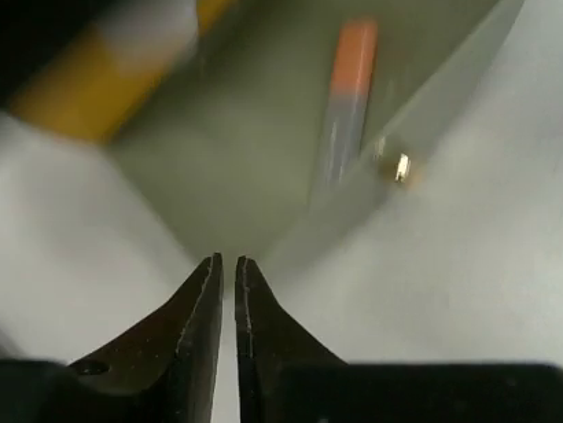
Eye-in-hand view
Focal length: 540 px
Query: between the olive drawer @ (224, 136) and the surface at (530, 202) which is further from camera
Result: olive drawer @ (224, 136)
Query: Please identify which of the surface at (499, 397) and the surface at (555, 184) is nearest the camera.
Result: surface at (499, 397)
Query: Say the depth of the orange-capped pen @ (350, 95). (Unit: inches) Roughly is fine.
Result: 12
